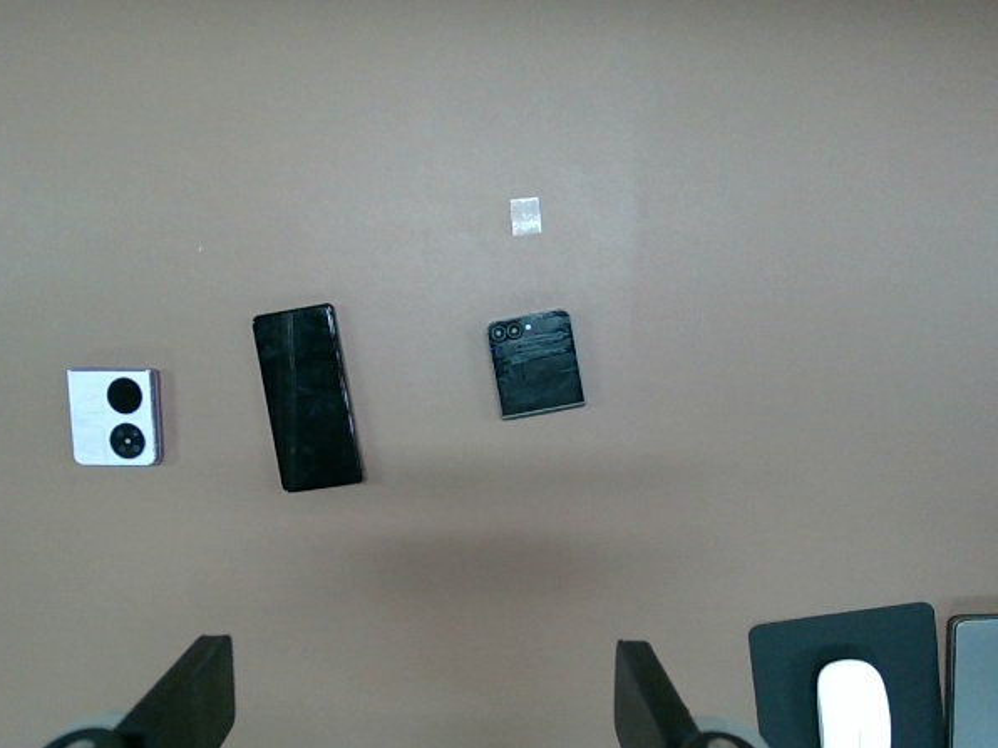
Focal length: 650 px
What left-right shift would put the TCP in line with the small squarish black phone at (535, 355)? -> Right by 66 millimetres.
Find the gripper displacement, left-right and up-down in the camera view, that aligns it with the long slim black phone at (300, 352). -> Left by 133 millimetres and up by 76 millimetres.
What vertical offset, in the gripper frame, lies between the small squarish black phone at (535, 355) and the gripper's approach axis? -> Up by 73 millimetres.
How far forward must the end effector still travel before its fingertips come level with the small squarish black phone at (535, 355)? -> 391 millimetres.
